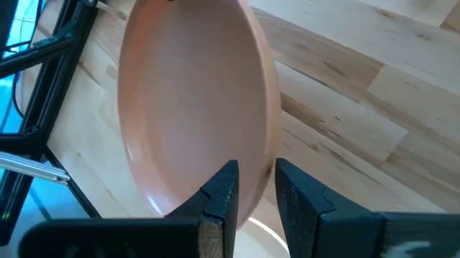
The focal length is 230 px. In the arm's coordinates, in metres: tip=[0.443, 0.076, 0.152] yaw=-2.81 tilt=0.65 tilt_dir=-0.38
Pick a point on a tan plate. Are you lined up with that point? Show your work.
Tan plate: pixel (198, 93)
Where the gripper would land, going straight down: (318, 153)
Gap right in the image ≈ -0.063 m
Gap up in the image ≈ 0.049 m
Image right, in the arm's axes = (cos(yaw), sin(yaw)) = (cos(-2.81), sin(-2.81)) = (-0.946, -0.326)
Image up, in the arm's axes = (-sin(yaw), cos(yaw)) = (0.326, -0.946)
Move = gap right * image right + gap up * image up = -0.063 * (-0.946, -0.326) + 0.049 * (0.326, -0.946) = (0.076, -0.026) m
New position = tip + move = (0.443, 0.076) + (0.076, -0.026) = (0.519, 0.050) m
Length of the move = sqrt(0.076^2 + (-0.026)^2) = 0.080 m
Lined up (within 0.02 m)? 0.080 >= 0.02, so no
